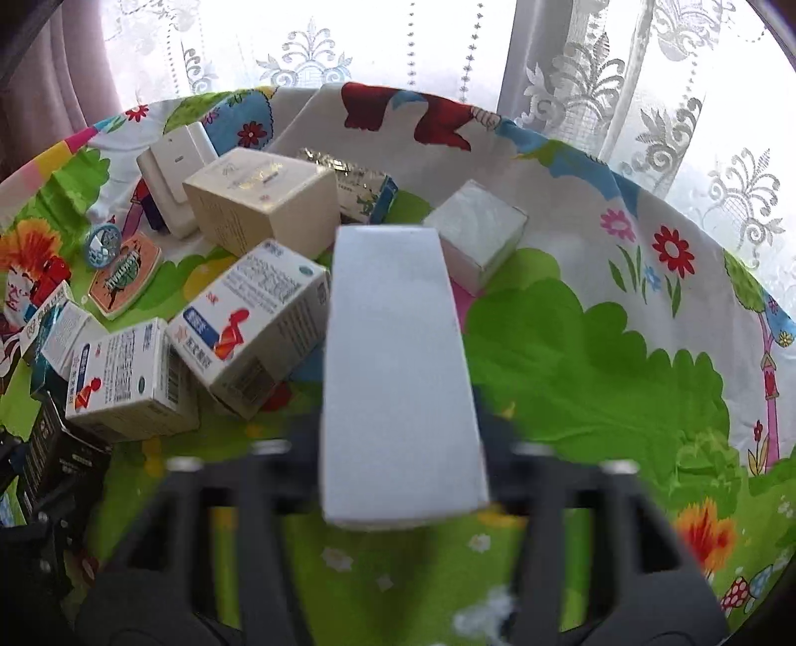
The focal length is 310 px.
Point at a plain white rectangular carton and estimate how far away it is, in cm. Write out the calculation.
Location: (398, 368)
Edges: (323, 381), (468, 371)
Apparent size = sqrt((468 - 323)^2 + (381 - 371)^2) = 145 px
Real size ≈ 4.0 cm
Depth = focal length * real size / apparent size = 310 * 4.0 / 145 = 8.6 cm
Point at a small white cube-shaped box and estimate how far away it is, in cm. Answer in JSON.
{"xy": [478, 234], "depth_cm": 14.1}
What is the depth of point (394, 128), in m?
0.187
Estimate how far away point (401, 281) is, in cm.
9.8
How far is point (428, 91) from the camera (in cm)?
25.0
